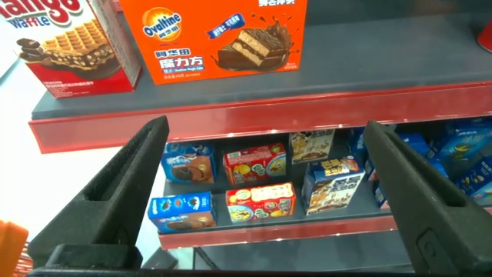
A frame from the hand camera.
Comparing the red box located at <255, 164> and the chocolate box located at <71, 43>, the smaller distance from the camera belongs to the chocolate box.
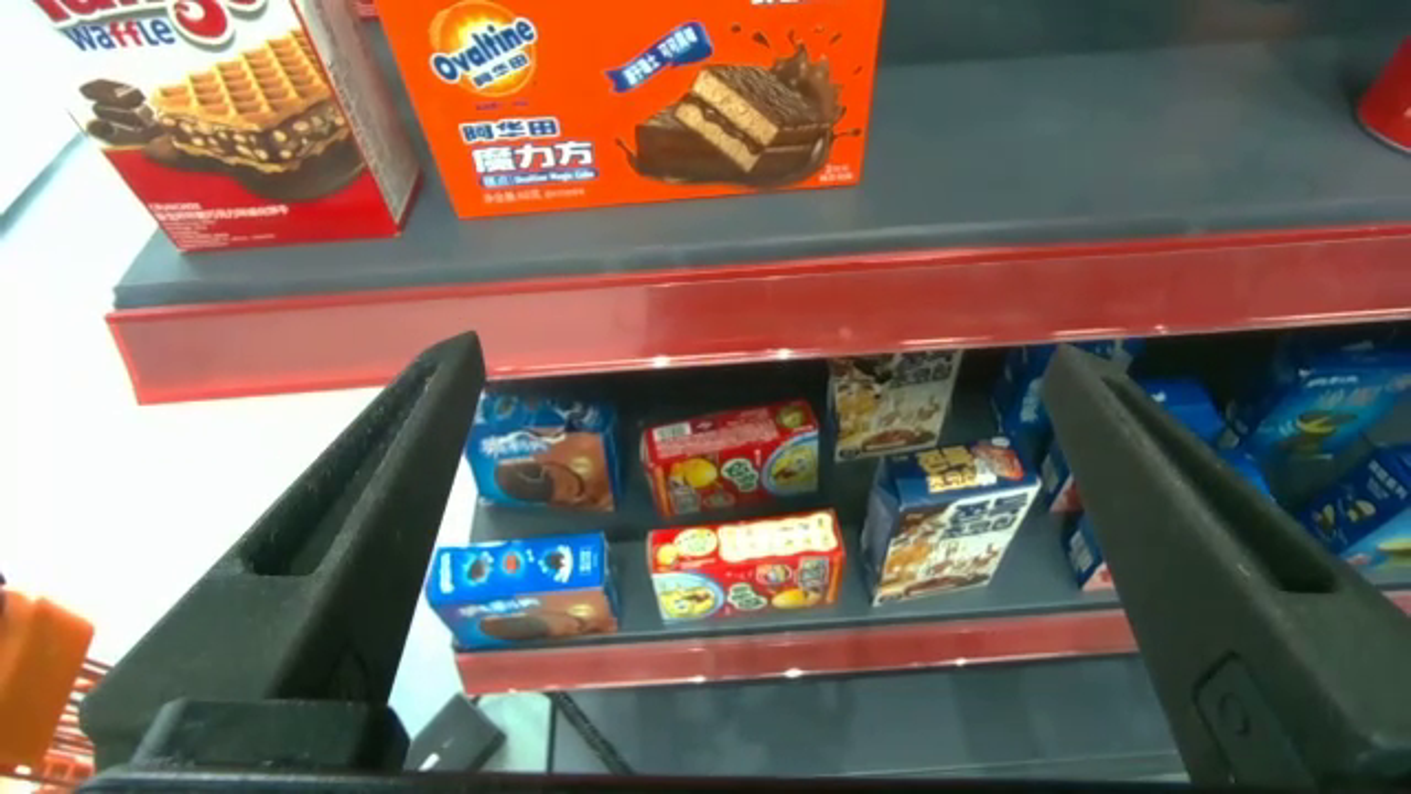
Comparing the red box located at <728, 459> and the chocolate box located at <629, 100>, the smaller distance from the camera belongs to the chocolate box.
